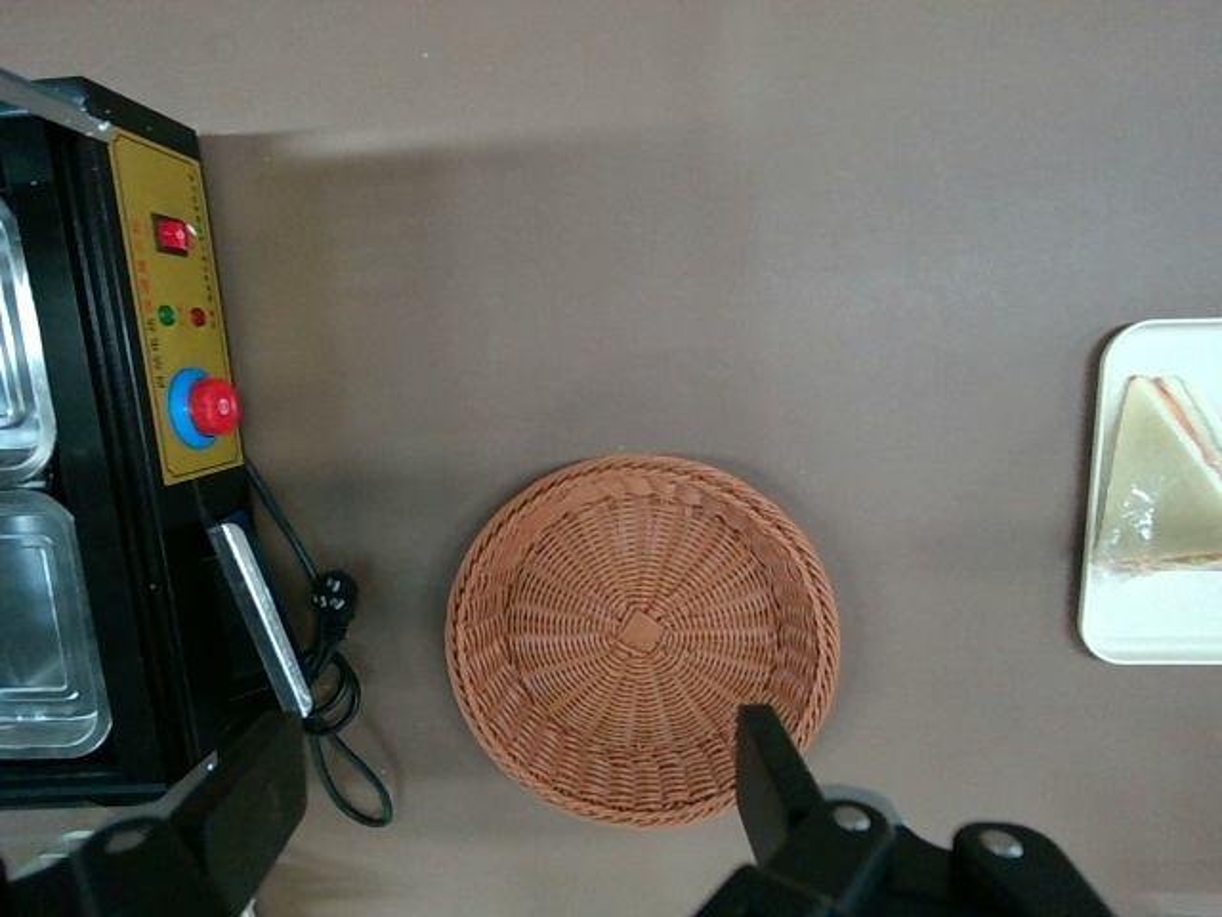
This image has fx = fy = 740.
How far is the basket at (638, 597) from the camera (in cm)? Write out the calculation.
Actual span ≈ 28.8 cm
Edge pixels: (491, 753), (790, 521)
Span in the image = √((790 − 491)² + (753 − 521)²) = 378 px
Distance = focal length × actual span / span in the image = 740 × 28.8 / 378 = 56.4 cm
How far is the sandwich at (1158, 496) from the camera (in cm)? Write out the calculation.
Actual span ≈ 14.2 cm
Edge pixels: (1158, 379), (1158, 568)
Span in the image = 568 − 379 = 189 px
Distance = focal length × actual span / span in the image = 740 × 14.2 / 189 = 55.6 cm
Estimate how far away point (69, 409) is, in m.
0.45
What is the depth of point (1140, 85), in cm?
51.8
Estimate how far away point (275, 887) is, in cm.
66.5
